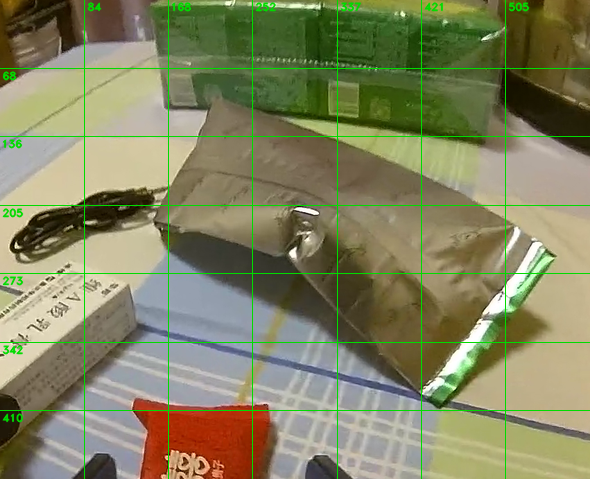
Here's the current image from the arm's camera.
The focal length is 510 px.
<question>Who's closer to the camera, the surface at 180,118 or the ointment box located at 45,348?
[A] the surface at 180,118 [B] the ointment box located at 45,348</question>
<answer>B</answer>
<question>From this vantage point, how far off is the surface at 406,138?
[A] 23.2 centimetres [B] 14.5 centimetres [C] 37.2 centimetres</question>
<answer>C</answer>
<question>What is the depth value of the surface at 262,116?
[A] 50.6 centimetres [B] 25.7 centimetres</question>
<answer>B</answer>
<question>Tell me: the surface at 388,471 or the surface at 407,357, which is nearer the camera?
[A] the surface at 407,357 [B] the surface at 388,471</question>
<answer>B</answer>
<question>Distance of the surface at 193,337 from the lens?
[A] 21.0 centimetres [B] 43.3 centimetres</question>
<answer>A</answer>
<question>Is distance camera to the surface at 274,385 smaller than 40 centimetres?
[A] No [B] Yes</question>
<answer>B</answer>
